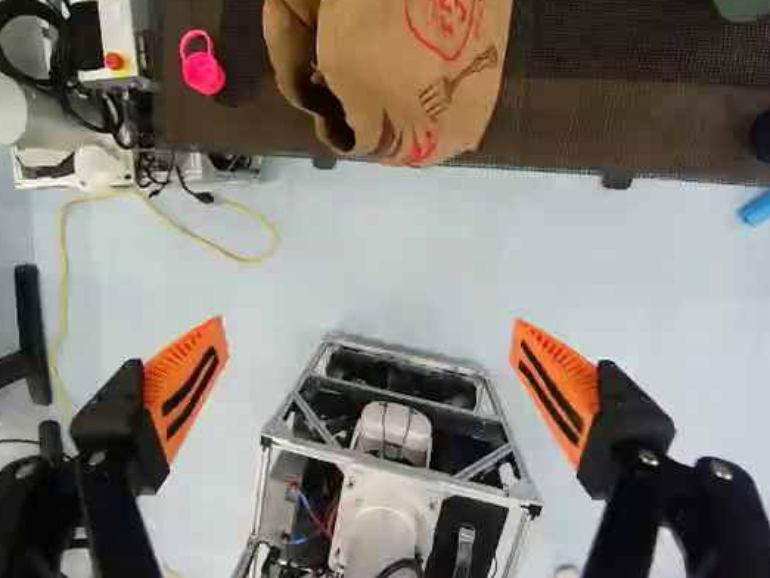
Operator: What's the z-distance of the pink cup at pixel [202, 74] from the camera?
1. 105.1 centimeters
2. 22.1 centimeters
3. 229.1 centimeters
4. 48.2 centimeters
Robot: 4
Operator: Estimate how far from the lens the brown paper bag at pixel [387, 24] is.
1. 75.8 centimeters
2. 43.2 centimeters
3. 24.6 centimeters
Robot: 3
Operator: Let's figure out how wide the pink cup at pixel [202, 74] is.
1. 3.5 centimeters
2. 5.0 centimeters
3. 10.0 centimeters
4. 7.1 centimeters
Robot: 2
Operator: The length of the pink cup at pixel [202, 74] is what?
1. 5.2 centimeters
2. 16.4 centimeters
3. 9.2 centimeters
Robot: 3
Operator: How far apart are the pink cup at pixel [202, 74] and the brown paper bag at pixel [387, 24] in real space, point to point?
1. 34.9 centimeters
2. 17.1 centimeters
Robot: 1
